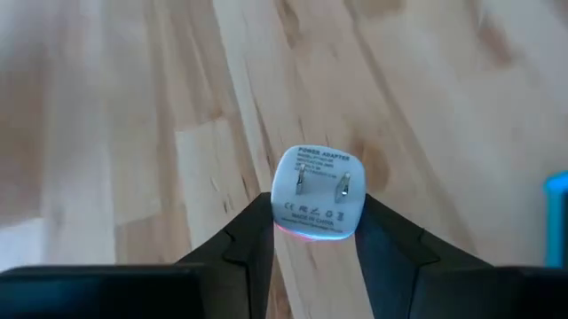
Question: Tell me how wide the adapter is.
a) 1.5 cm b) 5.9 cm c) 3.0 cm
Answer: c) 3.0 cm

